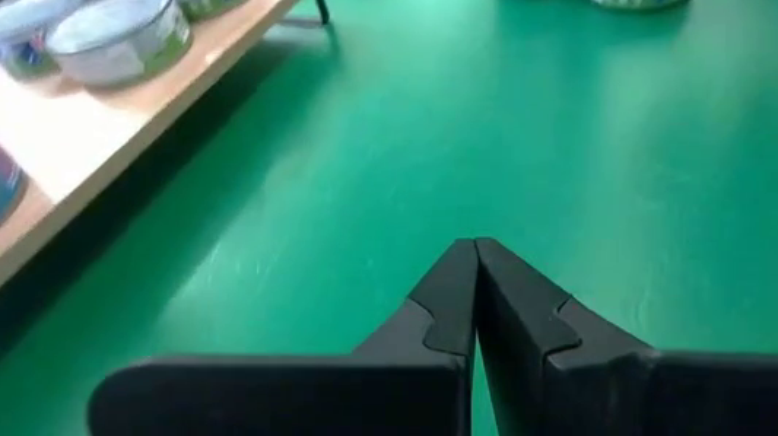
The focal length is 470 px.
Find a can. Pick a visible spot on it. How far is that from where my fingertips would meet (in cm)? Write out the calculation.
Where the fingertips would meet: pixel (479, 261), depth ≈ 11.0 cm
Can: pixel (121, 38), depth ≈ 28.7 cm
Ahead = object depth - fingertip depth = 28.7 - 11.0 = 17.7 cm
Right of the fingertips ≈ -20.2 cm
Down from the fingertips ≈ -10.5 cm
Distance = √(ahead² + right² + down²) = √(17.7² + (-20.2)² + (-10.5)²) = 28.8 cm
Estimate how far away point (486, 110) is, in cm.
30.2
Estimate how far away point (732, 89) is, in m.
0.278
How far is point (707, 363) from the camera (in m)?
0.035
